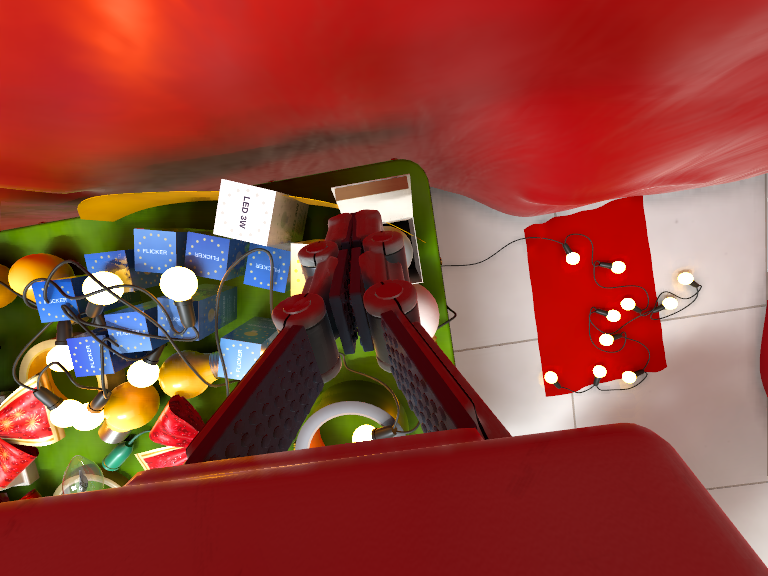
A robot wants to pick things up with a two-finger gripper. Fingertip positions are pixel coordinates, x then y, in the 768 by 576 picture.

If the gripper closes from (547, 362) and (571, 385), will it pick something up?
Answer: No

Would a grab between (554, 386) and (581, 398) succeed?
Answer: No

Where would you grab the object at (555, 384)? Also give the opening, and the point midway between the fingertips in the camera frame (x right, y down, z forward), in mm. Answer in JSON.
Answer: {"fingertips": [[548, 391], [553, 364]], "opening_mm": 61, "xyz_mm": [353, 191, 796]}

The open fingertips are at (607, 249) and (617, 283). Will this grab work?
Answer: Yes

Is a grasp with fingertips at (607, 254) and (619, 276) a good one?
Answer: Yes

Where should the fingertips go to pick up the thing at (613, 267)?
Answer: [[604, 253], [616, 278]]

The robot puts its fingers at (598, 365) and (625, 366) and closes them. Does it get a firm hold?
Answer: No

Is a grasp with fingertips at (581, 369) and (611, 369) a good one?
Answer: Yes

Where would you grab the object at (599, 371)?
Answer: [[580, 370], [610, 374]]

